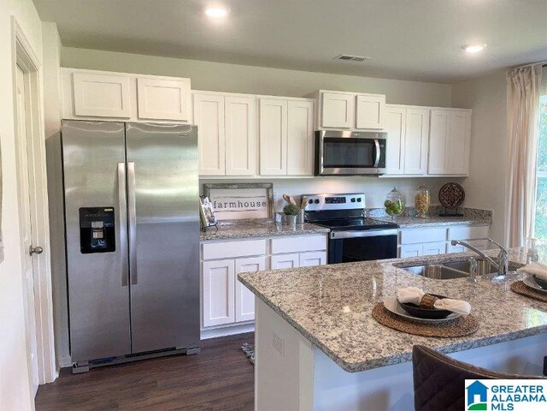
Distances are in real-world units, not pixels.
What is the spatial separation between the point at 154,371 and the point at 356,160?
258 cm

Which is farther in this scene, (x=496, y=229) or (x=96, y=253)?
(x=496, y=229)

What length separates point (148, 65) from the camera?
11.5ft

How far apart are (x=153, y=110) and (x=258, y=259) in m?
1.46

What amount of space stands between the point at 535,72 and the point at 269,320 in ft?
11.6

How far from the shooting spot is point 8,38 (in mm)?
1753

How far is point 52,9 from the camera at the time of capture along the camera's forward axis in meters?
2.48

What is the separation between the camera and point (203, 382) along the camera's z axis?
270 cm

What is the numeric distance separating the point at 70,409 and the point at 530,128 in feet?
14.2

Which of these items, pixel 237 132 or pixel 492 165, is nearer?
pixel 237 132

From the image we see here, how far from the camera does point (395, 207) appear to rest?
167 inches

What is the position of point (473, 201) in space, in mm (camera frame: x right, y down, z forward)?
(2265, -44, 4535)

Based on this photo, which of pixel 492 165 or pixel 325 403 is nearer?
pixel 325 403

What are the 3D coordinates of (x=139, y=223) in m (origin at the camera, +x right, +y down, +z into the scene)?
(-0.95, 0.13, 2.85)

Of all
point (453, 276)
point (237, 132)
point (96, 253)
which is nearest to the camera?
point (453, 276)

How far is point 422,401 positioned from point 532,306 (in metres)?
0.87

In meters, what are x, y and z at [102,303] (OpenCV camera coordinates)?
(-1.20, 0.69, 2.82)

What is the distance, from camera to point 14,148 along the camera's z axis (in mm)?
1850

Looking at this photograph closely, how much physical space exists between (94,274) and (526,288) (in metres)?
2.59

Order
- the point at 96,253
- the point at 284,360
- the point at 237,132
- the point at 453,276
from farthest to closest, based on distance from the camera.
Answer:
the point at 237,132 > the point at 96,253 > the point at 453,276 > the point at 284,360

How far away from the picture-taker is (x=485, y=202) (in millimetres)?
4359

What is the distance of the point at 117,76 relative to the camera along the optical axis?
2.98m

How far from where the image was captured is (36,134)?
2564 millimetres
